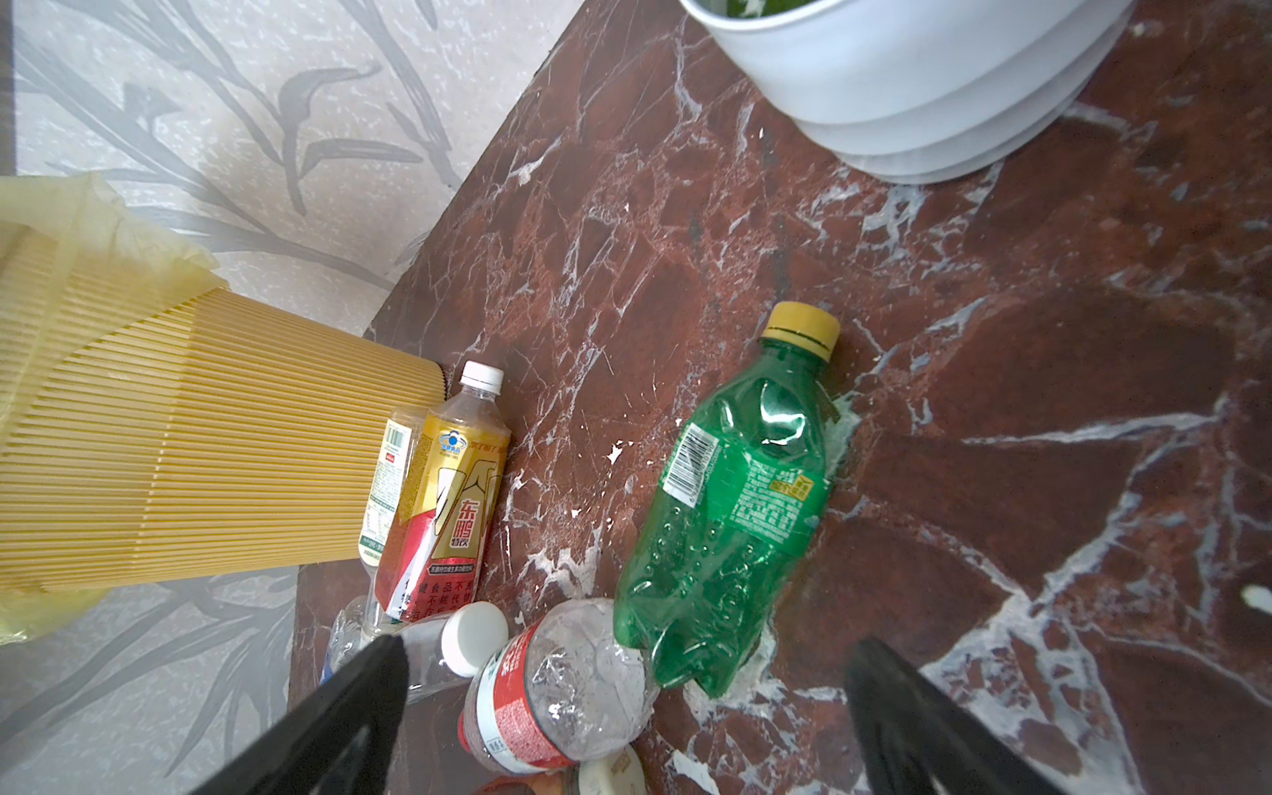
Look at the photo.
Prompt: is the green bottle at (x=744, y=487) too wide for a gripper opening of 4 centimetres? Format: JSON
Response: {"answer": true}

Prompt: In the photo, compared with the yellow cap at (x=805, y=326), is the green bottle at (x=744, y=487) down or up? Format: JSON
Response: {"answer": "down"}

